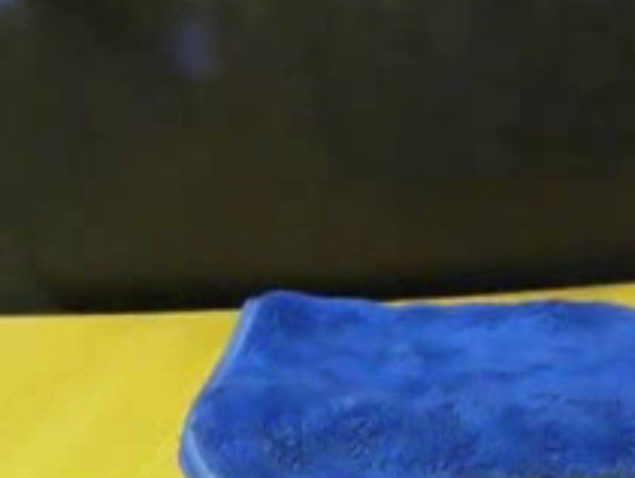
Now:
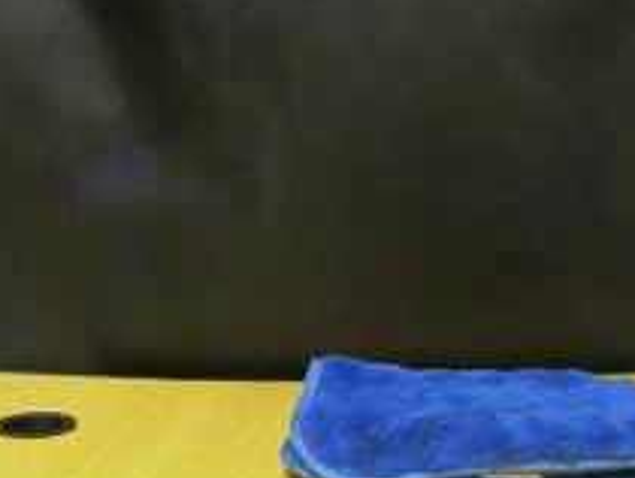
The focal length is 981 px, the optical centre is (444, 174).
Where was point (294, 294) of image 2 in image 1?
[249, 196]
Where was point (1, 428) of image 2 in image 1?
out of view
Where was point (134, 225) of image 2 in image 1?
[46, 134]
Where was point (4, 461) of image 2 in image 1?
out of view
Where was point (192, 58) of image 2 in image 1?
out of view
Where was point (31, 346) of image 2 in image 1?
out of view
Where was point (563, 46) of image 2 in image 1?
out of view
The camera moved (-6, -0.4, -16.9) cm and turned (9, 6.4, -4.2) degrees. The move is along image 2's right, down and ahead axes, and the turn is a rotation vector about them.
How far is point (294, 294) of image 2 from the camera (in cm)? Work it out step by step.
In image 1: (249, 196)
Lens distortion: too large to triangulate
Estimated depth ≈ 65.5 cm
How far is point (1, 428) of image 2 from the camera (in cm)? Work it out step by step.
In image 1: out of view, so can't triangulate
Estimated depth ≈ 52.9 cm
